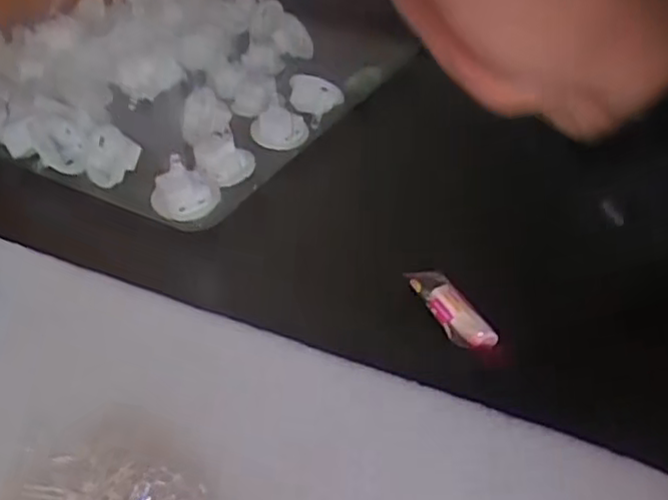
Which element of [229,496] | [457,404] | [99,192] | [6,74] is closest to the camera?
[229,496]

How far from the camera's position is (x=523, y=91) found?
0.213m

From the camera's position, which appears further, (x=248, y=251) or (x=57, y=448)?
(x=248, y=251)

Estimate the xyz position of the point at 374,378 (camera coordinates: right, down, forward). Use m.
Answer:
(0.016, 0.051, 0.279)

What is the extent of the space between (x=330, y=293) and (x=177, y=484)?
17.8cm

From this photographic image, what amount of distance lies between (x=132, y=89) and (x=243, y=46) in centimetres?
8.4

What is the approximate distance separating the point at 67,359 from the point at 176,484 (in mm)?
79

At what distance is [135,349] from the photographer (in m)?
0.289

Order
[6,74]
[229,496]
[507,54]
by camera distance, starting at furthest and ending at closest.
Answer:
[6,74] → [229,496] → [507,54]

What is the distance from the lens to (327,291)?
1.311 feet

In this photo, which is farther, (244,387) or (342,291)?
(342,291)

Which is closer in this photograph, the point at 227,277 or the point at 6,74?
the point at 227,277

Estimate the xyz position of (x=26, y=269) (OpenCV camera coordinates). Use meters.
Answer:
(-0.143, 0.009, 0.327)

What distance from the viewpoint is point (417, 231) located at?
1.135 ft

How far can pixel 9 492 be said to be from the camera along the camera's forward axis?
0.781 feet

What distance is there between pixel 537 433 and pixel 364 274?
15.4cm

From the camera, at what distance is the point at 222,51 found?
0.489m

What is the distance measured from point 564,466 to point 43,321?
218 millimetres

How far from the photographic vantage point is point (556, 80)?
20.4cm

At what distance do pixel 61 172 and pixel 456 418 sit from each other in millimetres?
255

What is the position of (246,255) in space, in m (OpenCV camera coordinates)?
(-0.049, 0.003, 0.393)

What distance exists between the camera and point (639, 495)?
9.44 inches

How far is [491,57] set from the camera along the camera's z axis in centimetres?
19.4
